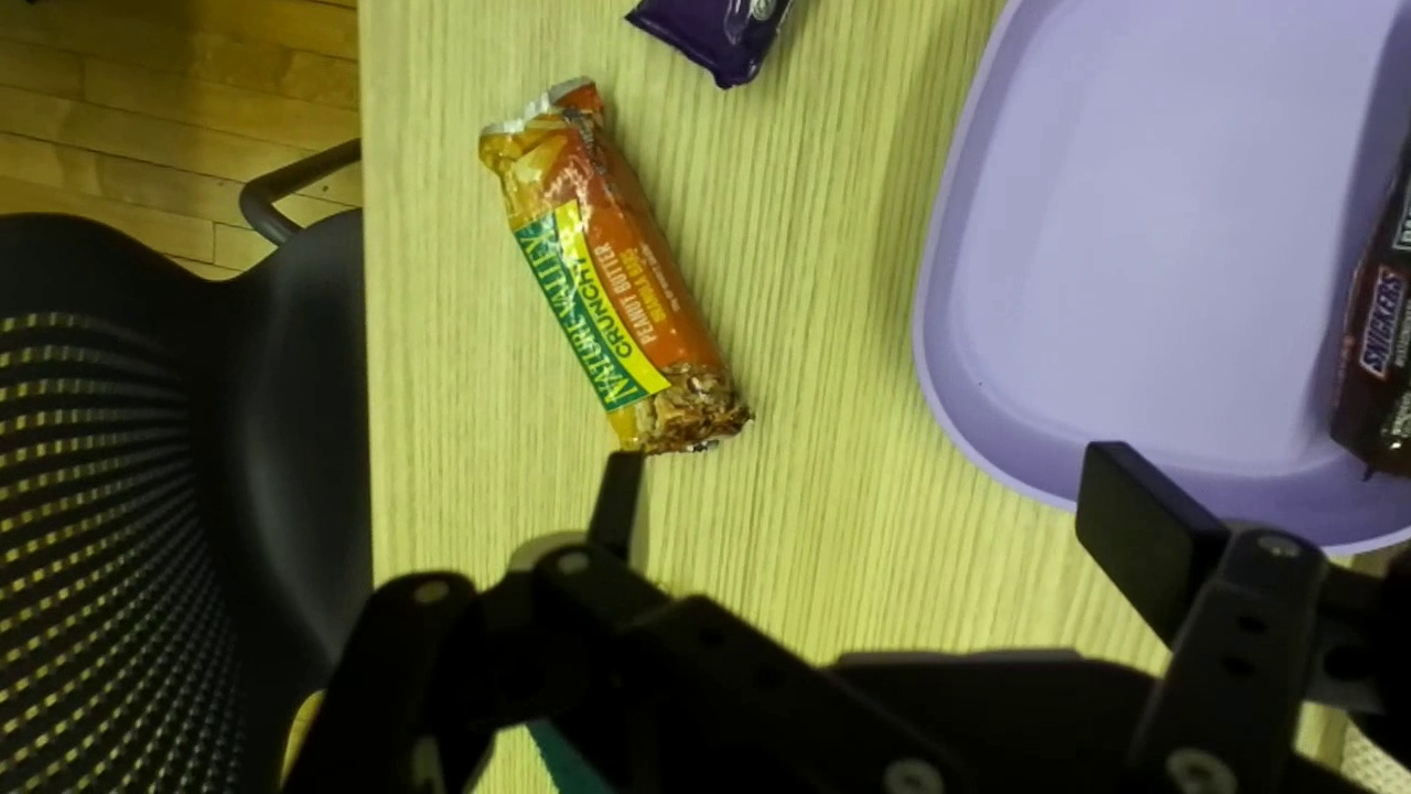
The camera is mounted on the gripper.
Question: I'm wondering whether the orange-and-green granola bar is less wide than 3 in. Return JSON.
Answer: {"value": true}

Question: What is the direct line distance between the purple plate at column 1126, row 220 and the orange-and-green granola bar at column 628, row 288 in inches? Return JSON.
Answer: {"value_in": 6.2}

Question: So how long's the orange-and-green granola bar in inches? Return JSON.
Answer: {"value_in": 4.8}

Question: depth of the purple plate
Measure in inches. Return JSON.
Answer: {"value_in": 10.0}

